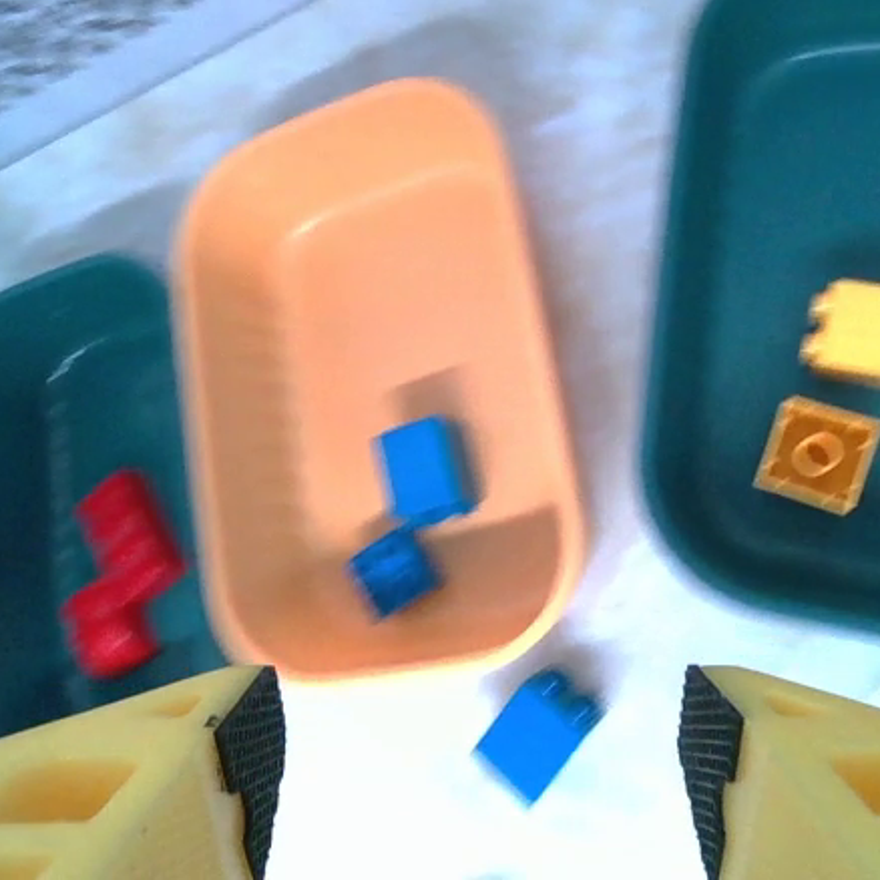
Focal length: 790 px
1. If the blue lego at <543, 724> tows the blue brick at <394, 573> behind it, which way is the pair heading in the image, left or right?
right
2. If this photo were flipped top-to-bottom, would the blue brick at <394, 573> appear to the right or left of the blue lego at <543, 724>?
left
